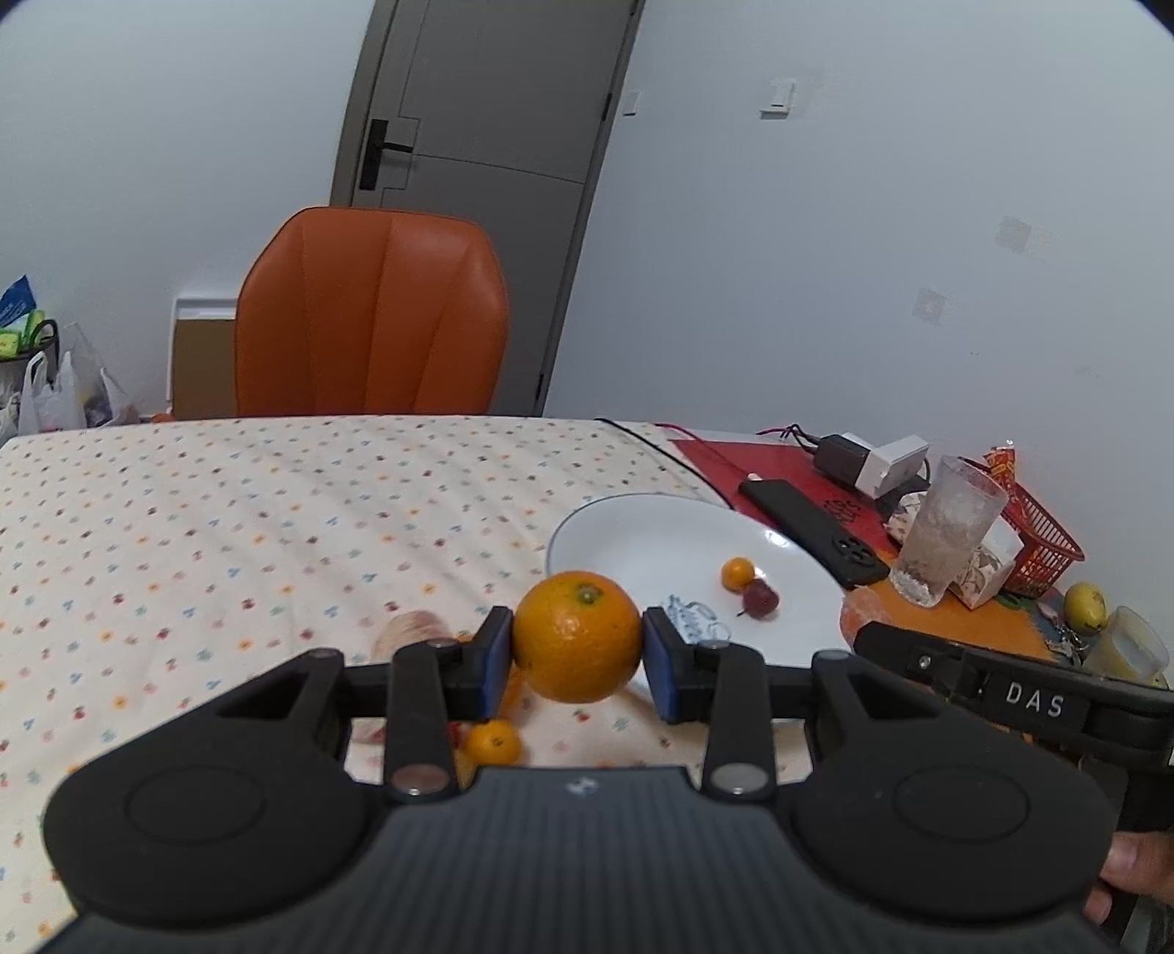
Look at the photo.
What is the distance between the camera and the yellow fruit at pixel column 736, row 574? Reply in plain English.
The yellow fruit at pixel column 736, row 574 has a depth from the camera of 370 millimetres.
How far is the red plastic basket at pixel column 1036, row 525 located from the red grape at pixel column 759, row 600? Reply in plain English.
Measured in 3D, the distance from the red plastic basket at pixel column 1036, row 525 to the red grape at pixel column 759, row 600 is 548 millimetres.
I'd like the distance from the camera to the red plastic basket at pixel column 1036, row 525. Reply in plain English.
Relative to the camera, the red plastic basket at pixel column 1036, row 525 sits at a depth of 555 millimetres.
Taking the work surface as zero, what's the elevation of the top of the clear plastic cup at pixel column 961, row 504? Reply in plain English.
Measured up from the work surface, the highest point of the clear plastic cup at pixel column 961, row 504 is at 125 millimetres.
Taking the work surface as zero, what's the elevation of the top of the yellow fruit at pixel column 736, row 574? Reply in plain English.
The top of the yellow fruit at pixel column 736, row 574 is 28 millimetres above the work surface.
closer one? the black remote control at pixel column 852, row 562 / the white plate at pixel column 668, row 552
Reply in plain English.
The black remote control at pixel column 852, row 562 and the white plate at pixel column 668, row 552 differ in depth, and the closer of them is the white plate.
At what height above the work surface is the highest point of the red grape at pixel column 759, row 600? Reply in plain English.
The top of the red grape at pixel column 759, row 600 is 28 millimetres above the work surface.
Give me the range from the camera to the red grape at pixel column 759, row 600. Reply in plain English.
The camera depth at the red grape at pixel column 759, row 600 is 349 millimetres.
